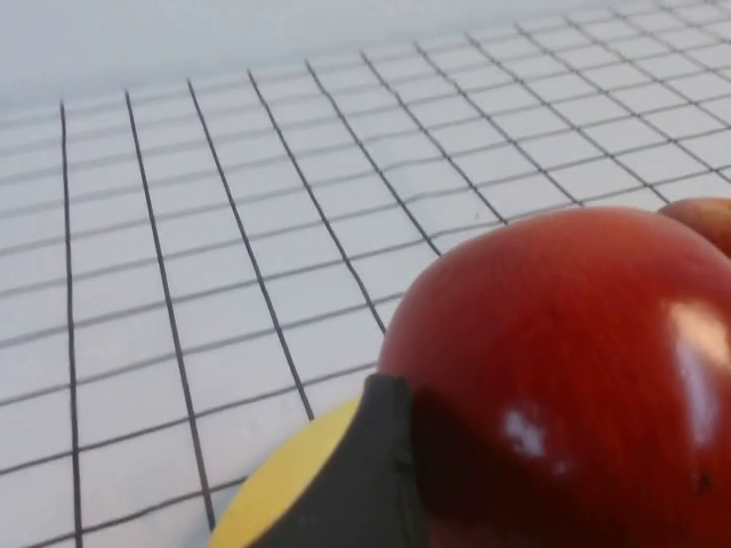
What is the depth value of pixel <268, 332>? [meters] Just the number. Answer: 0.349
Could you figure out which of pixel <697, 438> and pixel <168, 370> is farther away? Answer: pixel <168, 370>
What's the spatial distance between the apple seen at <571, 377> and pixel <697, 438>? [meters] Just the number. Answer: 0.016
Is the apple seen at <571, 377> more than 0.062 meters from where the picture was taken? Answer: Yep.
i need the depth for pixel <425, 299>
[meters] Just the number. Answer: 0.114
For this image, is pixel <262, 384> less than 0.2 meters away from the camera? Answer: Nope.
